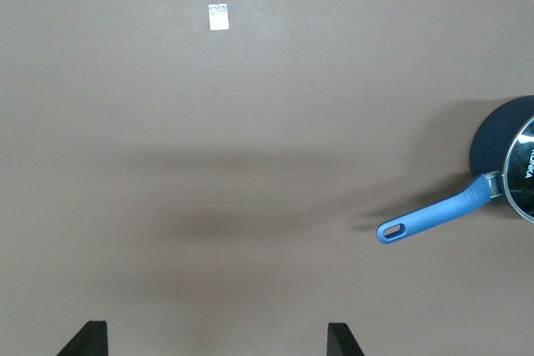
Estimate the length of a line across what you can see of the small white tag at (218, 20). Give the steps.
Physical span: about 3.2 cm
Opposite edges: (218, 4), (218, 30)
Span in pixels = 30 - 4 = 26 px
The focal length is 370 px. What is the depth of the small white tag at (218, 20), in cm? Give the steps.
Depth = focal length * physical span / span in pixels = 370 * 3.2 / 26 = 45.5 cm
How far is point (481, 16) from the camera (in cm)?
47.9
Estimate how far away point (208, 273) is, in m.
0.592
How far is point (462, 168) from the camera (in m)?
0.541
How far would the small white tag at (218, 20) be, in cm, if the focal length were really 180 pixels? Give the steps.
Depth = focal length * physical span / span in pixels = 180 * 3.2 / 26 = 22.2 cm
